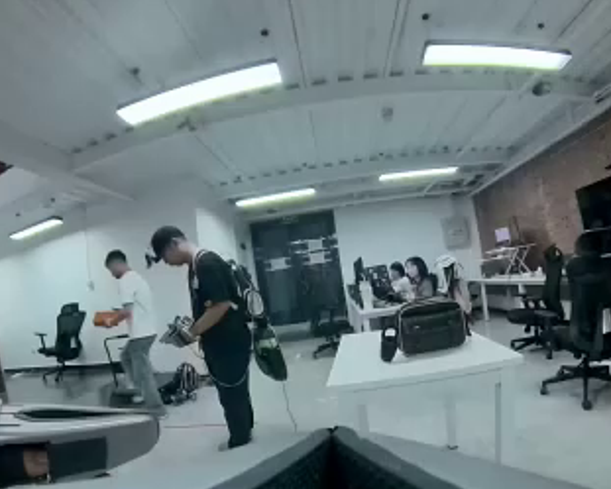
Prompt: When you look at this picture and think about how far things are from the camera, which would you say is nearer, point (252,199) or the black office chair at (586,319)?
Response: That would be the black office chair at (586,319).

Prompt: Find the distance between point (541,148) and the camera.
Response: I'd say 3.34 metres.

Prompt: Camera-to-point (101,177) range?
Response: 3.58 metres.

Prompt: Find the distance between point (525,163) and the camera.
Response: Around 3.84 metres.

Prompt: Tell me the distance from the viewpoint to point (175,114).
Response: Roughly 2.70 metres from the viewpoint.

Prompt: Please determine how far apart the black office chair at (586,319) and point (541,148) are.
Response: Approximately 3.09 metres.

